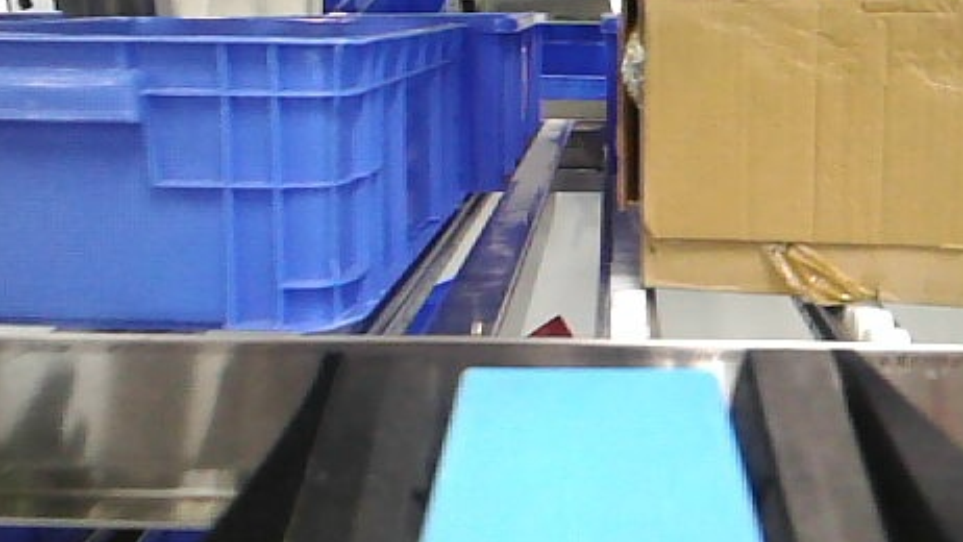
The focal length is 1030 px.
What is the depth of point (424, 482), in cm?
9.1
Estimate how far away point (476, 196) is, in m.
0.976
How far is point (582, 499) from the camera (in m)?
0.088
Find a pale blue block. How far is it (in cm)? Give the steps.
Position in the image: (597, 513)
Endpoints: (424, 523), (759, 523)
Size in pixels = 759 - 424 = 335 px
Real size ~ 2.8 cm
Distance = focal length * real size / size in pixels = 1030 * 2.8 / 335 = 8.6 cm
